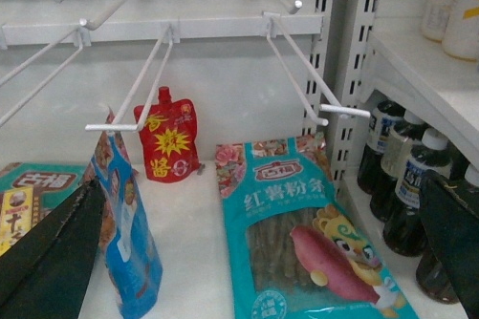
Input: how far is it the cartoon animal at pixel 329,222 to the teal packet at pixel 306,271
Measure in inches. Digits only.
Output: 3.5
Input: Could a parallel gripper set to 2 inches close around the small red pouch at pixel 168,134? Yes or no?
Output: No.
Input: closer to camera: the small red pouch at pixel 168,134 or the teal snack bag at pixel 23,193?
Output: teal snack bag
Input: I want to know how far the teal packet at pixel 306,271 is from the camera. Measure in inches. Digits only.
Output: 18.0
